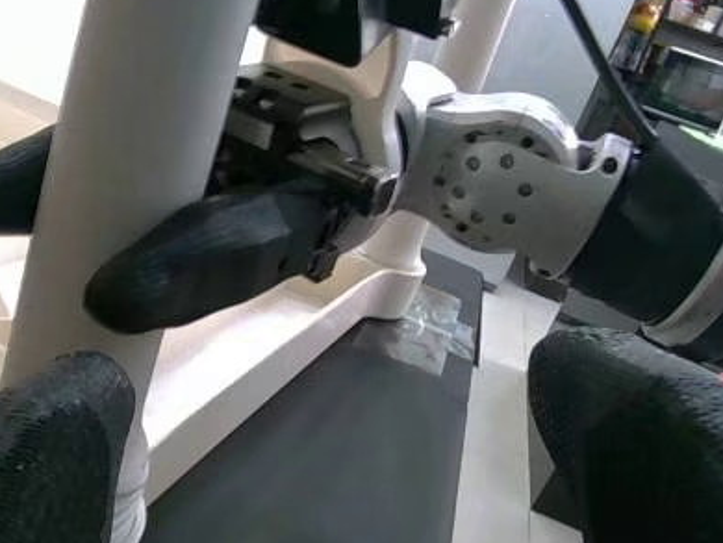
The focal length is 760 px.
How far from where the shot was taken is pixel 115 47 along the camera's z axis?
0.145 m

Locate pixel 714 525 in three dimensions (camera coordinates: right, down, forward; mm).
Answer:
(31, 22, 69)

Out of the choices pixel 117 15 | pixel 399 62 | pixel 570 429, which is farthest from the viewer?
pixel 399 62

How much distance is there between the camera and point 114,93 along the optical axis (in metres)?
0.149

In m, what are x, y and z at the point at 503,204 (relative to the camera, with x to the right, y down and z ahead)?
(0.054, -0.026, 0.302)

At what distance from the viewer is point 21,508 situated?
0.063 metres

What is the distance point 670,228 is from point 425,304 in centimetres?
30.9

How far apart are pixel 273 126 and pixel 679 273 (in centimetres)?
16.5

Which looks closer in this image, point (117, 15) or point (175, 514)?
point (117, 15)

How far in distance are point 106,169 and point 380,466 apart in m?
0.250

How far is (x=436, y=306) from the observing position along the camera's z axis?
0.594 m

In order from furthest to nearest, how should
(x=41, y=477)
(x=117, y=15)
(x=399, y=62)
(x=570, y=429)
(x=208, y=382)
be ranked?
(x=208, y=382), (x=399, y=62), (x=117, y=15), (x=570, y=429), (x=41, y=477)

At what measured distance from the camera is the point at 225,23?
0.490 ft

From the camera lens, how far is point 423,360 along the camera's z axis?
0.498 m

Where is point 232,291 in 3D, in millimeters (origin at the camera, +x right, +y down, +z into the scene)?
(-31, 5, 176)

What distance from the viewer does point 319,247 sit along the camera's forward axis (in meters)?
0.219

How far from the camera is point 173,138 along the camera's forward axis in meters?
0.157

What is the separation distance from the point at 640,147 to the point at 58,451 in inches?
10.48

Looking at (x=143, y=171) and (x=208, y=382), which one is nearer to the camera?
(x=143, y=171)

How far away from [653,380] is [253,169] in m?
0.164

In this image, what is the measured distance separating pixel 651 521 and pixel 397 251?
42.9 cm

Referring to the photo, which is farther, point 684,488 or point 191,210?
point 191,210

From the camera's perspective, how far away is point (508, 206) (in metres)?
0.302
